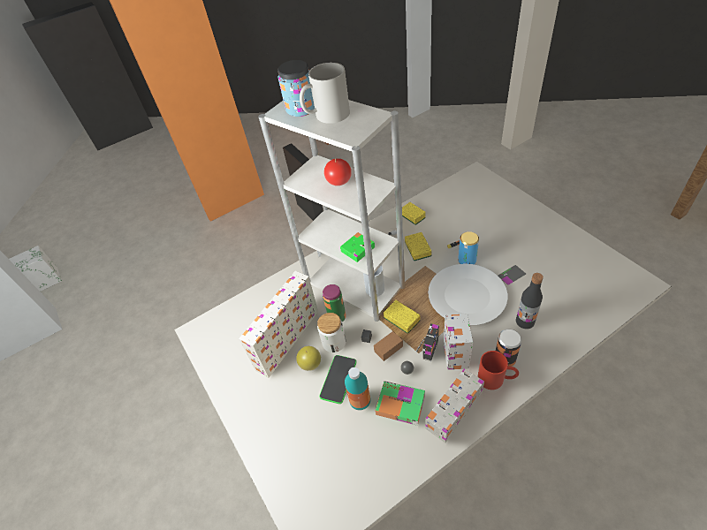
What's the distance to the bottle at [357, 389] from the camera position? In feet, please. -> 4.4
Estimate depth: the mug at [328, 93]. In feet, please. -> 3.8
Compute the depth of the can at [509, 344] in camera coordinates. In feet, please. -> 4.6
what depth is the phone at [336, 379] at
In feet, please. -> 5.0
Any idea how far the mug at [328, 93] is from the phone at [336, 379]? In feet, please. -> 2.8
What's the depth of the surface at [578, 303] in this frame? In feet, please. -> 5.3
